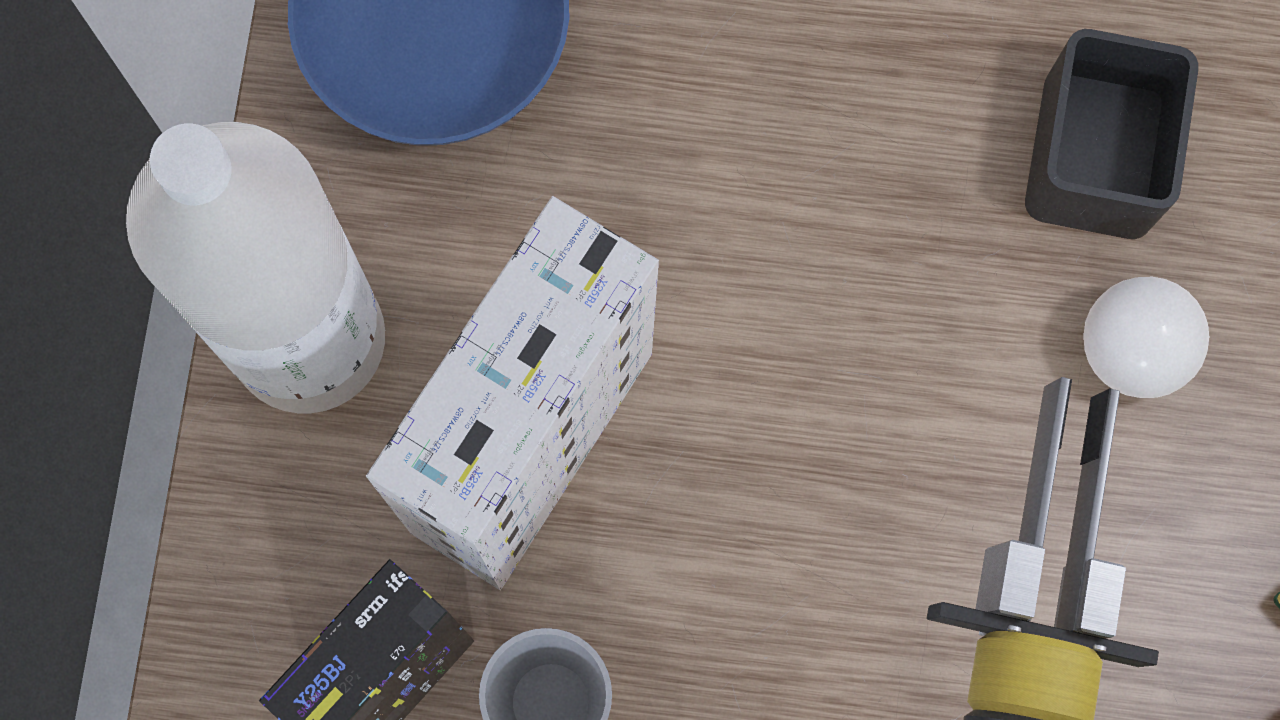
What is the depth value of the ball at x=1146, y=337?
1.026 m
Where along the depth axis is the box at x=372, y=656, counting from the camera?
0.881 m
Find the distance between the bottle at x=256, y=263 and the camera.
0.836 m
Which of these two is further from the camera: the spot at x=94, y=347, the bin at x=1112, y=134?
the spot at x=94, y=347
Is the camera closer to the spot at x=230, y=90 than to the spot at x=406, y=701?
no
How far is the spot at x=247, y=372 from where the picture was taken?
0.985 m
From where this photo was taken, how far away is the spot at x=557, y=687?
1.042 m
